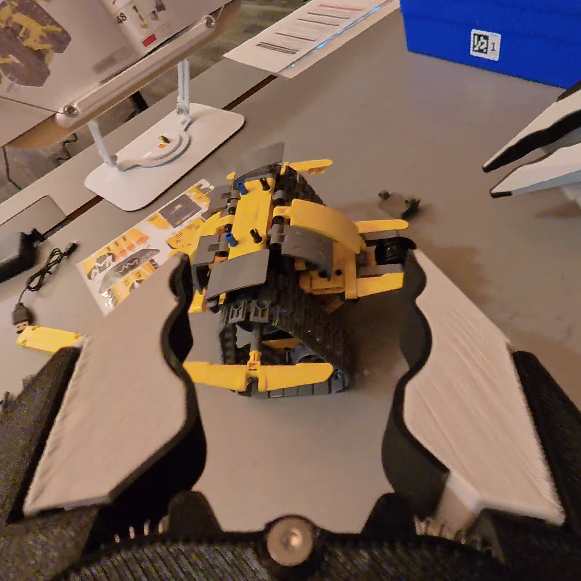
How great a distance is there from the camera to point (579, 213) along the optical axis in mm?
335

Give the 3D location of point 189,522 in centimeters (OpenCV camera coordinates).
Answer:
(-1.5, 3.4, 5.7)

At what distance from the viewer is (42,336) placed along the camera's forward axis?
0.411 metres

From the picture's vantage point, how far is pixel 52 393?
0.257 ft

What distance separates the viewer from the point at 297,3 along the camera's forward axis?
113.64 inches

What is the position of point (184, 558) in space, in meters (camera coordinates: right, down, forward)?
(-0.014, 0.034, 0.050)

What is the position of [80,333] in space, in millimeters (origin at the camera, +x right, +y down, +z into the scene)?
(-219, 44, 411)

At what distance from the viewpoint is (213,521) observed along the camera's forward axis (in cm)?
5.9

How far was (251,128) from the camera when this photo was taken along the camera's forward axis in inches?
22.40

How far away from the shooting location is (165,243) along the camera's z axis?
463mm

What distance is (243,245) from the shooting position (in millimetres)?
240

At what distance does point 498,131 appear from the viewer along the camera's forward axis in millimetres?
423
